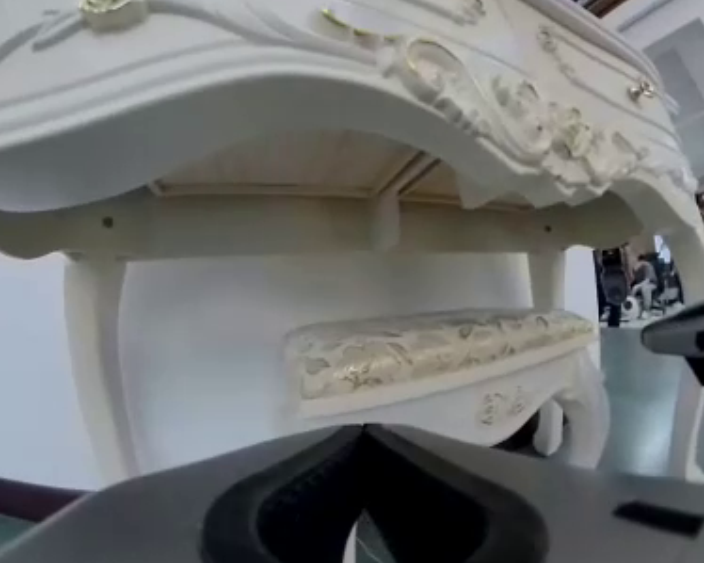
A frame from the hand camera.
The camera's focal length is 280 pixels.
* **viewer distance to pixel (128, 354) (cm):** 42
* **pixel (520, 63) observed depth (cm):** 16
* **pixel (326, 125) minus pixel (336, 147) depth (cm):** -17
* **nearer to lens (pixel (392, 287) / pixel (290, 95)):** pixel (290, 95)
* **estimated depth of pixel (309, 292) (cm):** 52
